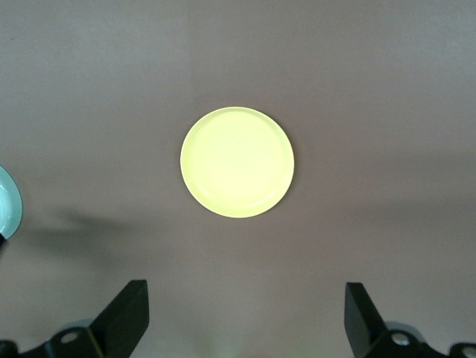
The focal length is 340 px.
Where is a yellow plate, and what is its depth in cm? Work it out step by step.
Location: (236, 159)
Endpoints: (180, 162), (293, 162)
Span in the image = 293 - 180 = 113 px
Real span: about 18.7 cm
Distance from the camera = focal length * real span / span in the image = 340 * 18.7 / 113 = 56.3 cm
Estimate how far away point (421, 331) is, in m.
0.635
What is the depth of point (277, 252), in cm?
60.3
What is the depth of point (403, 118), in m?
0.537
